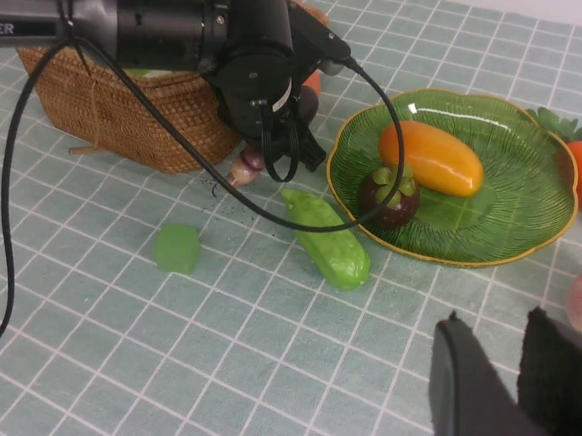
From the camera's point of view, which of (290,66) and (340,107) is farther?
(340,107)

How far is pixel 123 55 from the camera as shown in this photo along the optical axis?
354mm

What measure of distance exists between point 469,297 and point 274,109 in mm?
254

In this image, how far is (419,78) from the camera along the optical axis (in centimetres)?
73.4

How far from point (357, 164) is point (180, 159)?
7.82 inches

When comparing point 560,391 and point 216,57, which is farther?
point 216,57

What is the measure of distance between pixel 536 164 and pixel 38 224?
1.801 ft

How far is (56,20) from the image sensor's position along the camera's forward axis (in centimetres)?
33.4

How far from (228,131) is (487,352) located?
356mm

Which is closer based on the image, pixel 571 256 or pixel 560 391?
pixel 560 391

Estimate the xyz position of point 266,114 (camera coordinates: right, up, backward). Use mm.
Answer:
(-19, 82, -433)

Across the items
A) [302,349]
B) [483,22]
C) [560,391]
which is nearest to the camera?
[560,391]

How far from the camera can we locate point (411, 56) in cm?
76.7

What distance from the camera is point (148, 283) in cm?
55.0

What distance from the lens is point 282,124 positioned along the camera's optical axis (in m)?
0.478

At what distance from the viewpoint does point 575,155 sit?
581mm

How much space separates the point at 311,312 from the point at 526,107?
0.389m

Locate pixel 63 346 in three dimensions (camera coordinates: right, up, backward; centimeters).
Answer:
(-21.3, -12.1, -51.0)

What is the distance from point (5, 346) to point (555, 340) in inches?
20.96

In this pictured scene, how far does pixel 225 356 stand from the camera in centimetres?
49.5

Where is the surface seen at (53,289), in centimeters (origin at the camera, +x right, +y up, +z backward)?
(-24.0, -7.2, -55.3)

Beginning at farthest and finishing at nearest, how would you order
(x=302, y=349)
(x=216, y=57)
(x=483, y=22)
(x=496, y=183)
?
1. (x=483, y=22)
2. (x=496, y=183)
3. (x=302, y=349)
4. (x=216, y=57)

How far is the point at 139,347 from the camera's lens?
0.505 metres
